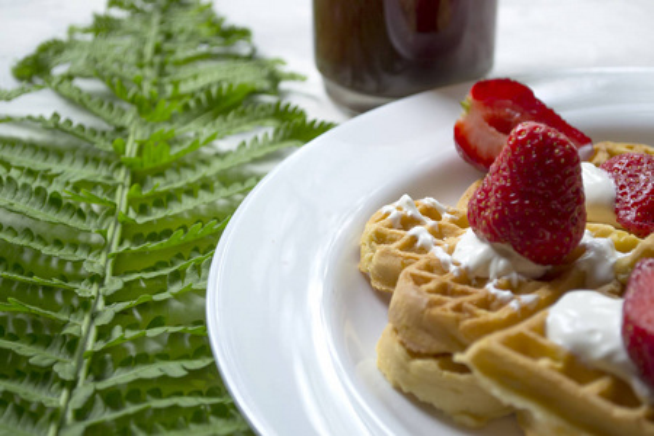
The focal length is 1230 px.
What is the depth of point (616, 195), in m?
0.441
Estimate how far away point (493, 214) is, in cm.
39.8
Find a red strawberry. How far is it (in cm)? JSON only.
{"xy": [532, 195], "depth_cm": 39.2}
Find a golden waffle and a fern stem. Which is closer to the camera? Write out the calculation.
Golden waffle: pixel (484, 303), depth ~ 39.0 cm
Fern stem: pixel (116, 223), depth ~ 47.6 cm
Comparison: 39.0 < 47.6
Closer to the camera: golden waffle
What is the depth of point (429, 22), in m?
0.530
